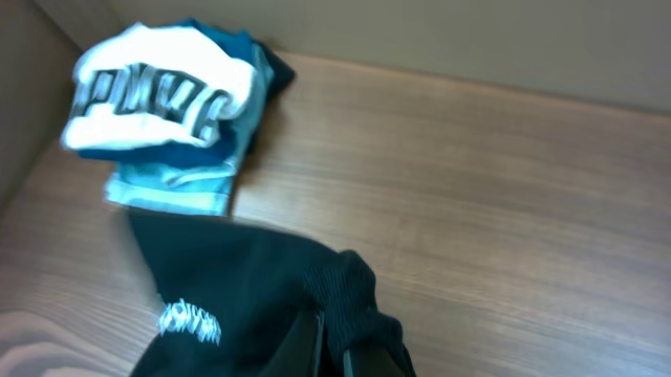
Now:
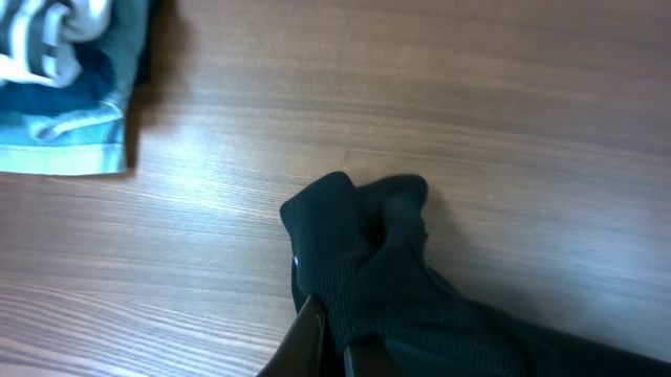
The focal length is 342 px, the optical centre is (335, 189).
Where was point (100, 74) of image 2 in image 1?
[230, 142]
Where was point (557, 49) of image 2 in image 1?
[566, 157]
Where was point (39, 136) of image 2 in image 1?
[167, 183]
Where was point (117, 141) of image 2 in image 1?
[225, 192]
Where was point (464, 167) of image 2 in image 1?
[497, 239]
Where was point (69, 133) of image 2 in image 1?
[190, 183]
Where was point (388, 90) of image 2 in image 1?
[435, 175]
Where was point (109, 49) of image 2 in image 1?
[237, 127]
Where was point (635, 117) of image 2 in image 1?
[635, 212]
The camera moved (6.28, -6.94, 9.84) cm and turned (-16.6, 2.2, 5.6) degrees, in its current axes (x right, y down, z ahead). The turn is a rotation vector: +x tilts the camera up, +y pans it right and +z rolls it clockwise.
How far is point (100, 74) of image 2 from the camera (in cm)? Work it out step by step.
Match in image 1: (230, 142)
Lens distortion: small
Without the rotation = (230, 142) rotated by (16.6, -2.2, -5.6) degrees = (196, 45)
Disparity in x = 196 - 100 = 96 px
Pixels from centre = 196 - 335 = -139 px
Depth = (focal length * move right - pixels from centre * move ahead) / disparity = (342 * 6.28 - (-139) * 9.84) / 96 = (2147.76 - (-1367.76)) / 96 = 3515.52 / 96 = 36.6 cm
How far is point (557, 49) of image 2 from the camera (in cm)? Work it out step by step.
Match in image 1: (566, 157)
Lens distortion: small
Without the rotation = (566, 157) rotated by (16.6, -2.2, -5.6) degrees = (556, 30)
Disparity in y = 30 - 49 = -19 px
Pixels from centre = 30 - 189 = -159 px
Depth = (focal length * move down - pixels from centre * move ahead) / disparity = (342 * (-6.94) - (-159) * 9.84) / (-19) = (-2373.48 - (-1564.56)) / (-19) = -808.92 / (-19) = 42.6 cm
